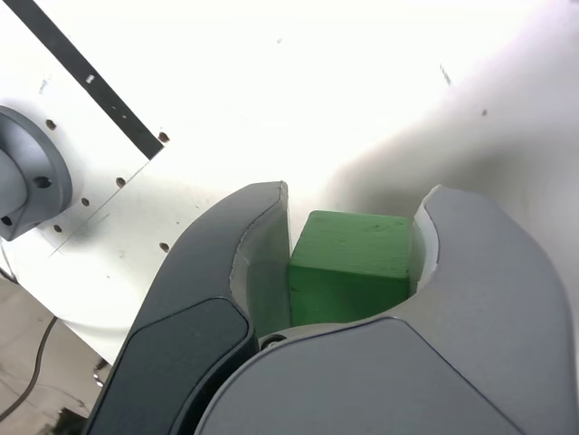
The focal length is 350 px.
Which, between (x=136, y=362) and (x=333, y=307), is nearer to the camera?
(x=136, y=362)

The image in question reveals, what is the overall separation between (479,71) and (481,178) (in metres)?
0.063

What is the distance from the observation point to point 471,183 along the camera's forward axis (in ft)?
0.714

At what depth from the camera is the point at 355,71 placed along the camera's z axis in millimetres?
204

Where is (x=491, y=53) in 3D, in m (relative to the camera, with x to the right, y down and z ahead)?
(0.107, -0.086, 0.183)

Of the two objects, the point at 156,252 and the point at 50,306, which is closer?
the point at 156,252

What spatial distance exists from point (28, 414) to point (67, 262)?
2.534m

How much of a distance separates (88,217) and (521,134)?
0.345 m

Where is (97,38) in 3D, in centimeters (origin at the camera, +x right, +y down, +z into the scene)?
(-12.8, -12.1, 23.7)

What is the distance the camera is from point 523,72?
0.183 metres

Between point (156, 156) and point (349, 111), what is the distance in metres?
0.151

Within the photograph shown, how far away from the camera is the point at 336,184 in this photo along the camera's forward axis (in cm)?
24.3

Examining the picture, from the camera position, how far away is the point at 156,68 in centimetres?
23.6

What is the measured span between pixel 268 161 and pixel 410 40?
11.4 centimetres

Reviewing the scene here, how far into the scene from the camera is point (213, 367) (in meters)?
0.062

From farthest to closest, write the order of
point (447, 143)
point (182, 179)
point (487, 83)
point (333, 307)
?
point (182, 179), point (447, 143), point (487, 83), point (333, 307)

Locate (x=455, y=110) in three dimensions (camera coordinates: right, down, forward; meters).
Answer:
(0.096, -0.061, 0.200)

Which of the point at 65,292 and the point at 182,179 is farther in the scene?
the point at 65,292

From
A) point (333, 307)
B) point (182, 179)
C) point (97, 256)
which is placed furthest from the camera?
point (97, 256)

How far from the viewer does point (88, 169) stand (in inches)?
11.68

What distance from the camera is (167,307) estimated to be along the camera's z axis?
0.244 ft

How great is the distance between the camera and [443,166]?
21.7cm

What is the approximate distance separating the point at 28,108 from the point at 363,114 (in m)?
0.264
